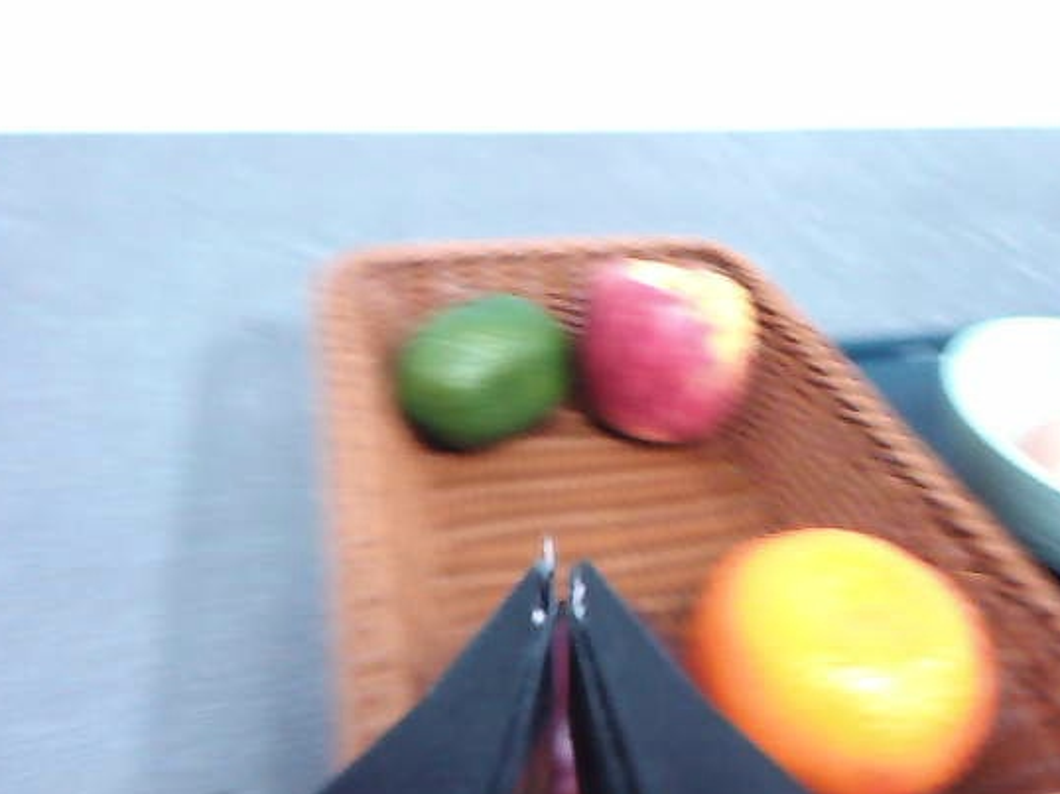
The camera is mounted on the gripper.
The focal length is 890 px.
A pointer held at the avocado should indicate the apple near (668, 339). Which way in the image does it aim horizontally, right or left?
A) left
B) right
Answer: B
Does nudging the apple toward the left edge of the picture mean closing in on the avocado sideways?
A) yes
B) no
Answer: A
